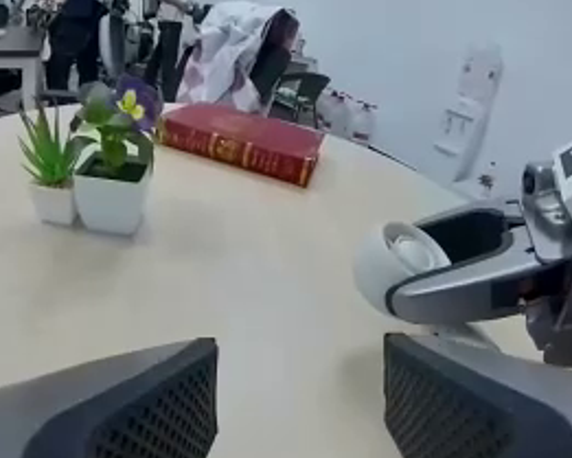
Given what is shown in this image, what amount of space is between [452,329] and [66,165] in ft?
1.174

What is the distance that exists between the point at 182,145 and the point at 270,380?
41.9 cm

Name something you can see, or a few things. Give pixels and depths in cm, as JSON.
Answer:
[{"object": "fan", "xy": [413, 253], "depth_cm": 23.2}]

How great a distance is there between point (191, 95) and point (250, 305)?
102.0cm

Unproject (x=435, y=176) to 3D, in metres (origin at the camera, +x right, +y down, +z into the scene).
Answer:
(1.234, -0.412, 2.560)

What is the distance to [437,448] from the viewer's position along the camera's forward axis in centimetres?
7.6

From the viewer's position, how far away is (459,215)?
255mm

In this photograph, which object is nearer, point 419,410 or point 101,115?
point 419,410

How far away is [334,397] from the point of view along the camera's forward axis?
24.0 centimetres

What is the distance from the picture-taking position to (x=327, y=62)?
329.2 centimetres

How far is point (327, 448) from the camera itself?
206mm

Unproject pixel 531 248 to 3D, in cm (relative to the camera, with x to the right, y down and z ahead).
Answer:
(14.5, 1.6, 17.1)

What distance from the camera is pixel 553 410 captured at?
48mm

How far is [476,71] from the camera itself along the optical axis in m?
2.150

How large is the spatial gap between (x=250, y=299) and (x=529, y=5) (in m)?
2.971

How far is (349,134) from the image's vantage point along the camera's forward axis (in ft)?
10.081

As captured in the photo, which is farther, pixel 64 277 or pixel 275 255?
pixel 275 255
